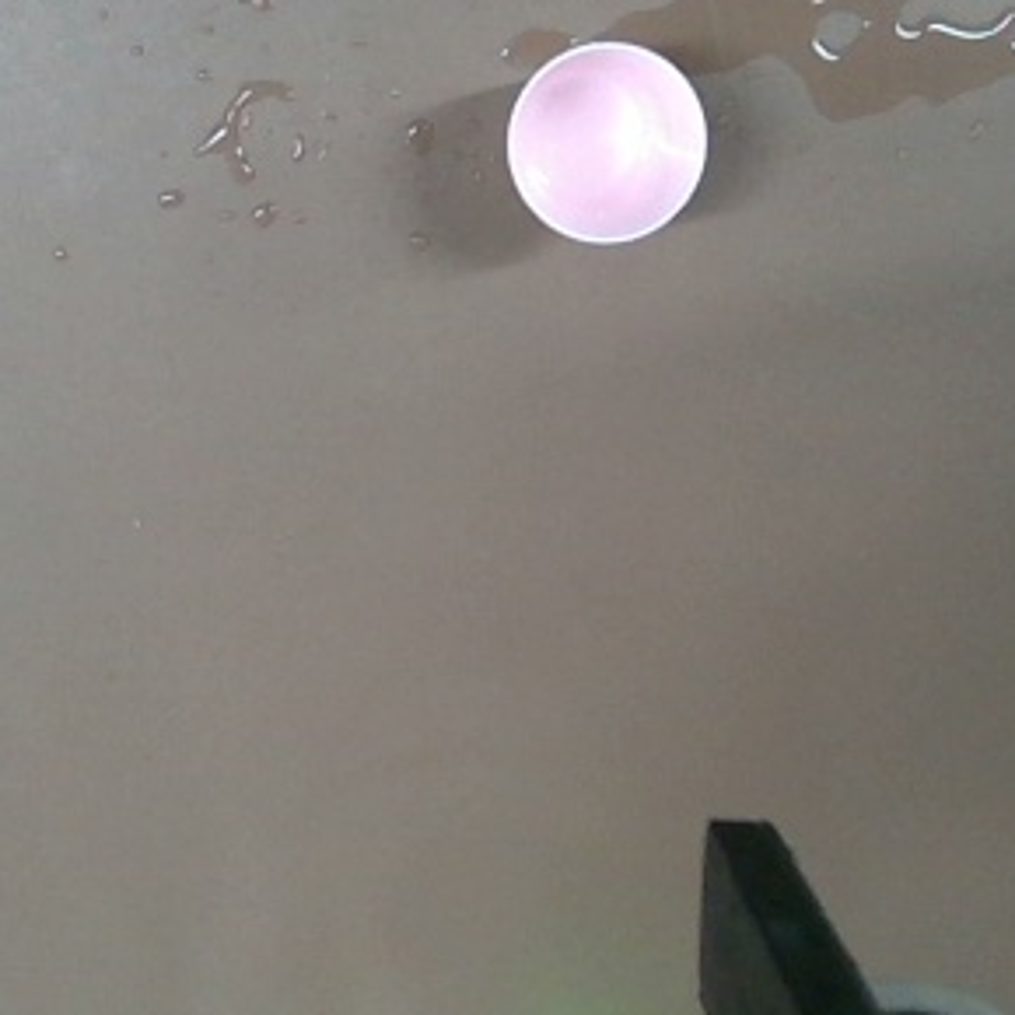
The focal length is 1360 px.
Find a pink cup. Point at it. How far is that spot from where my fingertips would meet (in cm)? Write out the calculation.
Where the fingertips would meet: pixel (307, 895), depth ≈ 16.4 cm
Pink cup: pixel (603, 131), depth ≈ 59.0 cm
Forward = object depth - fingertip depth = 59.0 - 16.4 = 42.6 cm
Right of the fingertips ≈ 10.2 cm
Down from the fingertips ≈ -17.1 cm
Straight-line distance = sqrt(forward^2 + right^2 + down^2) = sqrt(42.6^2 + 10.2^2 + (-17.1)^2) = 47.0 cm
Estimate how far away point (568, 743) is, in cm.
67.6
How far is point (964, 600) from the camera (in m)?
0.65
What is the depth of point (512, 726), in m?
0.68
